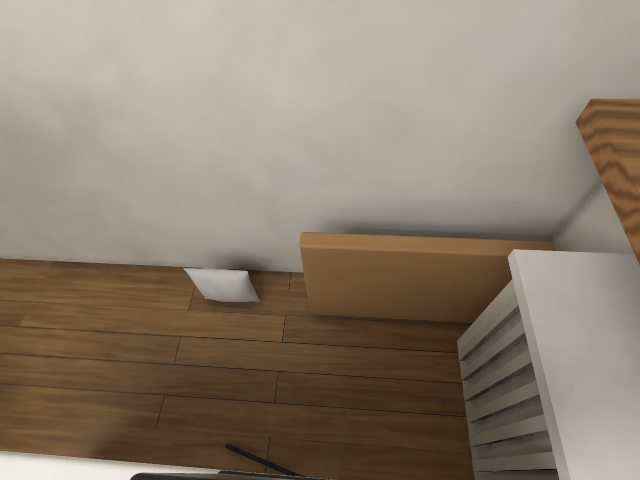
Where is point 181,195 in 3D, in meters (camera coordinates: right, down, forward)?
(-0.496, -0.159, 1.313)

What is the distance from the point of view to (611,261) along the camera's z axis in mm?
899

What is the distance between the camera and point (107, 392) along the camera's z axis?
148.8cm

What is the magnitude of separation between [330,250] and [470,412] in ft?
2.412

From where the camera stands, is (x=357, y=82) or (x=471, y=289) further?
(x=471, y=289)

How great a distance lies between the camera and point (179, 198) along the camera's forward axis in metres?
1.329

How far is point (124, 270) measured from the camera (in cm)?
179.4

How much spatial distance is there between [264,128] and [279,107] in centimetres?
8.8

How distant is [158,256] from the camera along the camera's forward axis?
1719 mm

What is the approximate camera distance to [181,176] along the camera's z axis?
122.6cm

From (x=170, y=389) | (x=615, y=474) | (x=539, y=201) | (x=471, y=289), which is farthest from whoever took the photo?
(x=170, y=389)

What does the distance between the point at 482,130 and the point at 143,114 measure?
0.926m

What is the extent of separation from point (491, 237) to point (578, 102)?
0.600 metres

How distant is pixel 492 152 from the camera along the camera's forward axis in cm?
104.2

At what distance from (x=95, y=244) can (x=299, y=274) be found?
93.6cm

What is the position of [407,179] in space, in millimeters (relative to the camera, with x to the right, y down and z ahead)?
(277, -191, 1160)

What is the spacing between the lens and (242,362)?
1532mm

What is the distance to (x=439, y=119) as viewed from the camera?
0.961m

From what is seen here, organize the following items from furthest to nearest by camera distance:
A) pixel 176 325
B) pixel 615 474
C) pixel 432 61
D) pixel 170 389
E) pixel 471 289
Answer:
pixel 176 325 > pixel 170 389 > pixel 471 289 > pixel 432 61 > pixel 615 474

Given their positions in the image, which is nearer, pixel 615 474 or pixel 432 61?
pixel 615 474

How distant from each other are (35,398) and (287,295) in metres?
1.094

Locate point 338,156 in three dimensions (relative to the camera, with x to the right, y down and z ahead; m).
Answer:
(0.055, -0.250, 1.098)
